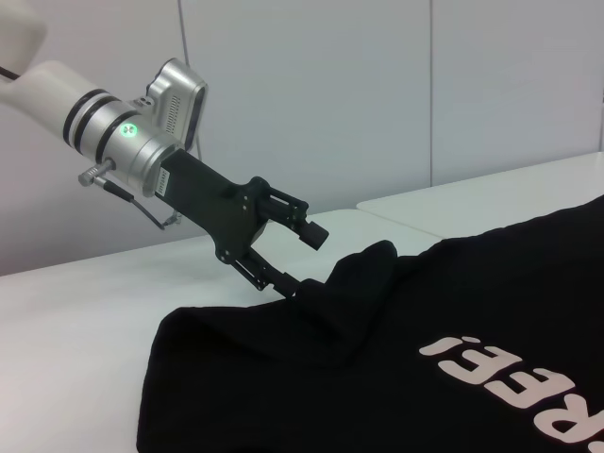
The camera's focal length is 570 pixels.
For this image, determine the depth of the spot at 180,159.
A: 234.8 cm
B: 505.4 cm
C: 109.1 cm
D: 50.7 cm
D
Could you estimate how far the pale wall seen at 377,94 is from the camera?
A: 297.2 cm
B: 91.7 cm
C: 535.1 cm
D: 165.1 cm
B
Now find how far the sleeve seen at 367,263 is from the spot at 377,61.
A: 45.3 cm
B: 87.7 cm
A
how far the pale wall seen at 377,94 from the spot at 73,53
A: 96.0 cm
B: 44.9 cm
B
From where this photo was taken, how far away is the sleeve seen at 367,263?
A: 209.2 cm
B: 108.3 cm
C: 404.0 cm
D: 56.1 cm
D
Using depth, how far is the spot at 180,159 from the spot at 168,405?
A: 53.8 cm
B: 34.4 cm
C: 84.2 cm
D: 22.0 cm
D
